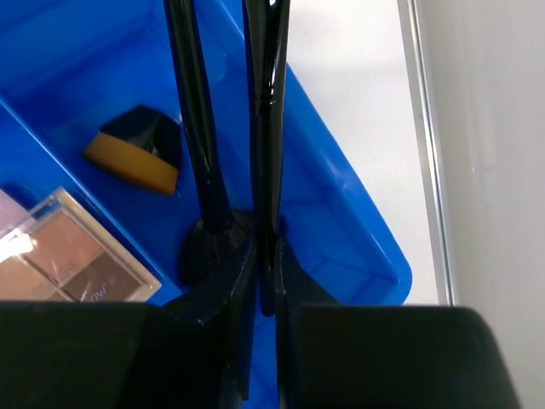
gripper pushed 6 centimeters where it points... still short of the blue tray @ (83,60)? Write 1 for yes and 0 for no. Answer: 1
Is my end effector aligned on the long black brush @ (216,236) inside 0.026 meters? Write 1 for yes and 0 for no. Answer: 0
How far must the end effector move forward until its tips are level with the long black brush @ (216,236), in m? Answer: 0.026 meters
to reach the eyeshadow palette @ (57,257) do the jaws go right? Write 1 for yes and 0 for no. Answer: 0
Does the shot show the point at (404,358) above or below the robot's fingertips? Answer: below
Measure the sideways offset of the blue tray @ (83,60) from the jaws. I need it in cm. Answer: 9.5 centimeters to the left
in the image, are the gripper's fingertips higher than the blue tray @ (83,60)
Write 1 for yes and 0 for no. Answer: 0
